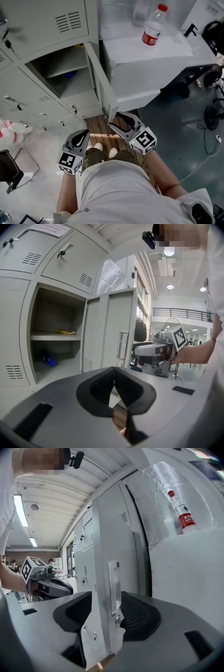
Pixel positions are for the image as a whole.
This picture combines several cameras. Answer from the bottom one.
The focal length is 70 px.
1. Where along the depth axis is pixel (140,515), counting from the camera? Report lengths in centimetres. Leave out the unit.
34.0
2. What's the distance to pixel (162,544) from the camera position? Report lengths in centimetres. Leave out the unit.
19.3
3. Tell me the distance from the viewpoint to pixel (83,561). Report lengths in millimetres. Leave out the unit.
676
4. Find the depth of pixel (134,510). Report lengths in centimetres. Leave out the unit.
31.0
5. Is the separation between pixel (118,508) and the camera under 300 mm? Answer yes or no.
No.
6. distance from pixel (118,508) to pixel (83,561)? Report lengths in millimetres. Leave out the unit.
590
